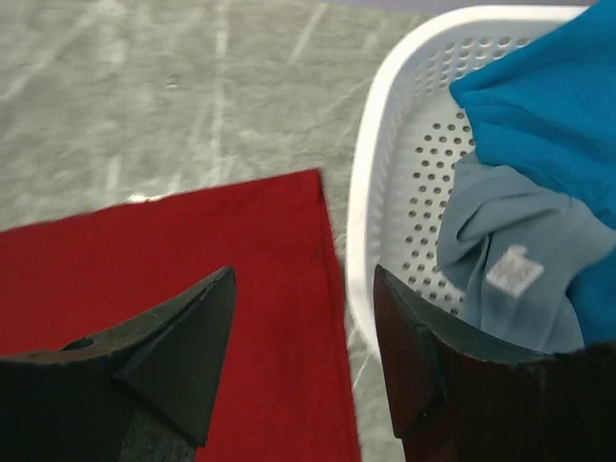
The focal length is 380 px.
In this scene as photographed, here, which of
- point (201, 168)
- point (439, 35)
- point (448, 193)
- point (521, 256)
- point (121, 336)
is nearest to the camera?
point (121, 336)

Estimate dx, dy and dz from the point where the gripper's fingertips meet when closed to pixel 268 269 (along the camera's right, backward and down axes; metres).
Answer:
(-0.034, -0.167, 0.016)

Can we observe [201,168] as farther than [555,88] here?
Yes

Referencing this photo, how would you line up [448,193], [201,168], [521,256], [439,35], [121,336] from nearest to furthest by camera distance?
[121,336]
[521,256]
[439,35]
[448,193]
[201,168]

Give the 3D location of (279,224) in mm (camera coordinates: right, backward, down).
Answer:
(-30, -319, -4)

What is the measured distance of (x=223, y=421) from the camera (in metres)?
0.32

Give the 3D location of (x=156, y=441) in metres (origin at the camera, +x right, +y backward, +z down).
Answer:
(-0.034, -0.079, 0.045)

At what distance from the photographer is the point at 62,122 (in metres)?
0.35

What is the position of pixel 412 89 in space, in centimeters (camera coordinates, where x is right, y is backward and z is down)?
(6.9, -26.9, -10.0)

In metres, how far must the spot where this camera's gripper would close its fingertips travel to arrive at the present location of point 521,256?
0.13

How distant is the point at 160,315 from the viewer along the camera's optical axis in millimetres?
96

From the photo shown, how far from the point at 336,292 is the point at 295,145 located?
129 mm

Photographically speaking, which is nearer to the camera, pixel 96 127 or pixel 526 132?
pixel 526 132

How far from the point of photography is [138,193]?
0.34 metres

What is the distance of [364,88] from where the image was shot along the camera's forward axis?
0.32 meters

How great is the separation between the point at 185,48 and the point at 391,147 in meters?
0.21

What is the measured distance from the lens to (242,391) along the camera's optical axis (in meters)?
0.32

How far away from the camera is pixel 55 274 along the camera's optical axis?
1.097 feet

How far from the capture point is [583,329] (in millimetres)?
206

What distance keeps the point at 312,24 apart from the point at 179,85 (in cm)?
13.0

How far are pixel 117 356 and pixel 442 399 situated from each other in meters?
0.06

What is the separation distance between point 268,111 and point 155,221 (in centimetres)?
13.8

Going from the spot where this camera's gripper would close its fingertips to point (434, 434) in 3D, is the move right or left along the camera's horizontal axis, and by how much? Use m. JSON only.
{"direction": "right", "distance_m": 0.028}

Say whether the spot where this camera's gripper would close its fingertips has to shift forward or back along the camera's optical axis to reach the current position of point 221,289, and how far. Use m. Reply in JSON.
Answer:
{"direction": "back", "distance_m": 0.020}

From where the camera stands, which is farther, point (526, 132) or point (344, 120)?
point (344, 120)

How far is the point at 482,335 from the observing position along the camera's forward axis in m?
0.08

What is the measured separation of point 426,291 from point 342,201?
100 mm
